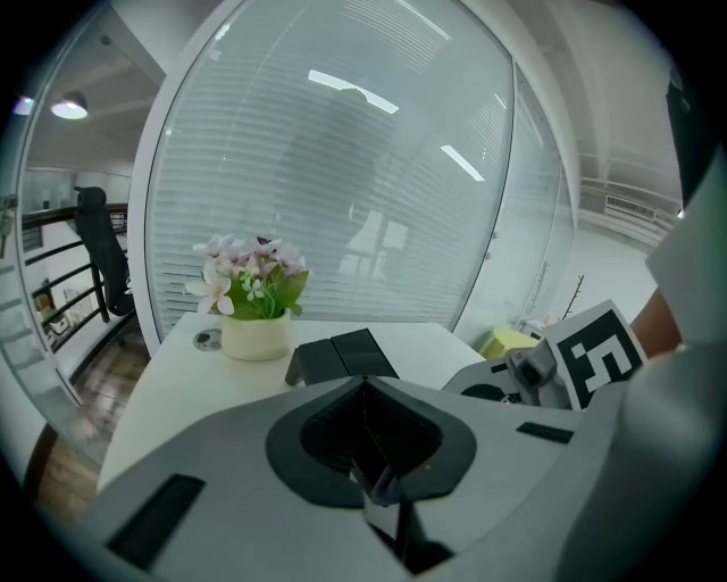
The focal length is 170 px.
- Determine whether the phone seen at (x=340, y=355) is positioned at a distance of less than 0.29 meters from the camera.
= yes
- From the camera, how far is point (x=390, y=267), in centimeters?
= 47.7
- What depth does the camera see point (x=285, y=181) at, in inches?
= 11.8
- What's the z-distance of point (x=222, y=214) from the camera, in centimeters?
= 27.5
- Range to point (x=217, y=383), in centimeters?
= 18.5
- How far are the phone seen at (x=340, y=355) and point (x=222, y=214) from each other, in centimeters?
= 36.2
